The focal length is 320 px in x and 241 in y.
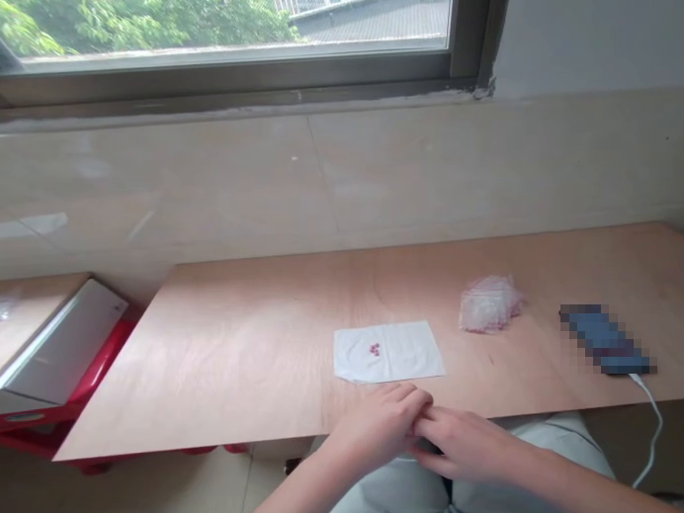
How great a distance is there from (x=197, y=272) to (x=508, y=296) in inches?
26.59

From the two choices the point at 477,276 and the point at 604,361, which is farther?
the point at 477,276

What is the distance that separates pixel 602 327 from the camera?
1.537 ft

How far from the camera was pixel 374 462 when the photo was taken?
0.30m

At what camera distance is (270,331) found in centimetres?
60.5

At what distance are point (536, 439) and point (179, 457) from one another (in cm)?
107.6

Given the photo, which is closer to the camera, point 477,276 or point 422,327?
point 422,327

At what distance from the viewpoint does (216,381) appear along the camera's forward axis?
0.53 metres

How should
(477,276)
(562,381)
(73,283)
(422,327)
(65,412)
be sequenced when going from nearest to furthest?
(562,381)
(422,327)
(477,276)
(65,412)
(73,283)

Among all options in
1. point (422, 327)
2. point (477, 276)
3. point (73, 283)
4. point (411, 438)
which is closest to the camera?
point (411, 438)

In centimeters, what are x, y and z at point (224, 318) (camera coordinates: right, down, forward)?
(-22.3, 16.2, 65.2)

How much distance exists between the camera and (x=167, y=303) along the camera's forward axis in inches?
28.08

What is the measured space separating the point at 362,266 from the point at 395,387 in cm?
40.2

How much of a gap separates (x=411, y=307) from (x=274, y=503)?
414 mm

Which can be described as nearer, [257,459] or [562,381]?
[562,381]

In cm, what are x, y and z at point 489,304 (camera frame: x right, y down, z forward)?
(26.9, 11.5, 54.2)

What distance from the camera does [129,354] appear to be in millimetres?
611

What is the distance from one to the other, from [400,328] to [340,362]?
13.2 cm

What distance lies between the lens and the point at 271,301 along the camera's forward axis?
2.214 feet

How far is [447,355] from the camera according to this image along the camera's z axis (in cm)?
48.8

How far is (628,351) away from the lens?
0.42 meters

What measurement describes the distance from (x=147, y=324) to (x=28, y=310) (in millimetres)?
402

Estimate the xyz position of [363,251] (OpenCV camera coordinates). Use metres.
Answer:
(0.055, -0.012, 0.775)
